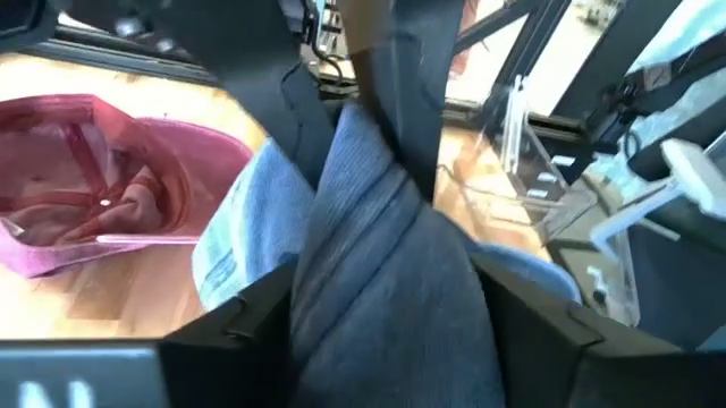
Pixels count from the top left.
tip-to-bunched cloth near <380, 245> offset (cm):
left: 0.7, then up: 2.3, then back: 2.9
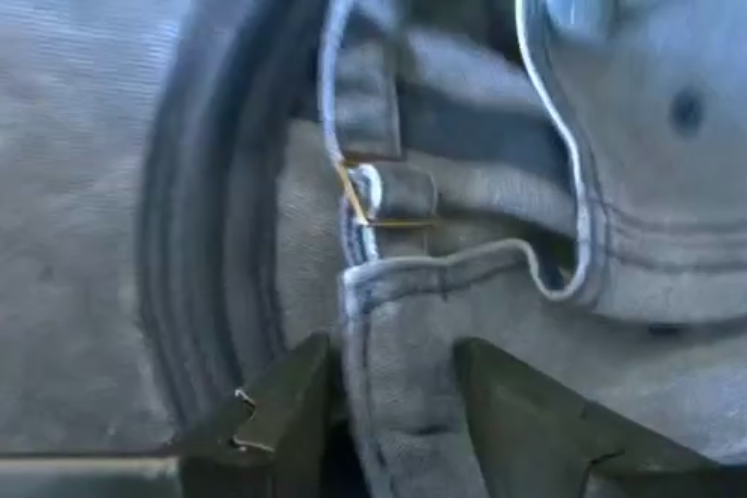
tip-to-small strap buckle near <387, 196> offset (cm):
left: 0.5, then up: 3.6, then forward: 0.5
